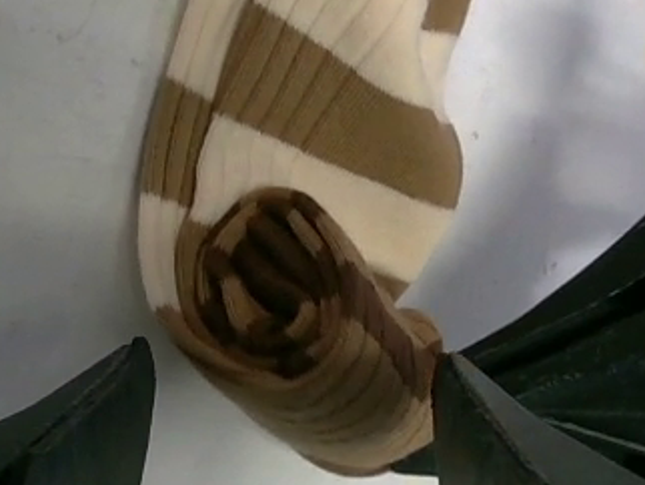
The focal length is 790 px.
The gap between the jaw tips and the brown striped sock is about 5 cm.
